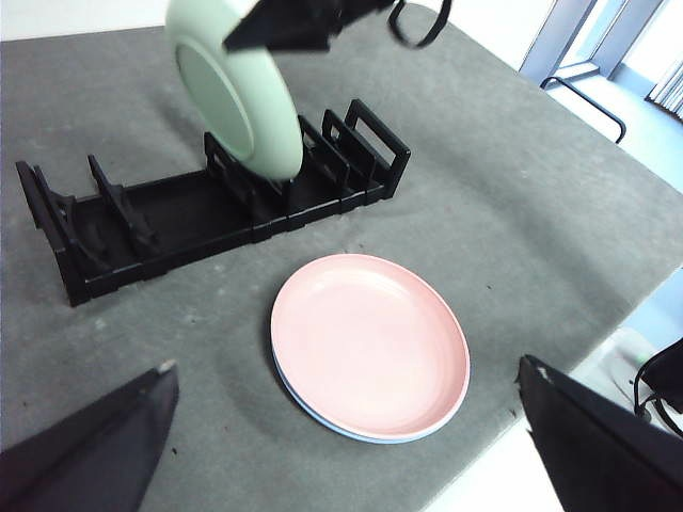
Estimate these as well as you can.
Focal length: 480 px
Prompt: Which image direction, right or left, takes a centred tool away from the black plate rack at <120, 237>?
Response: Right.

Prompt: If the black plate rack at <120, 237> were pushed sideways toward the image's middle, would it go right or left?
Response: Right.

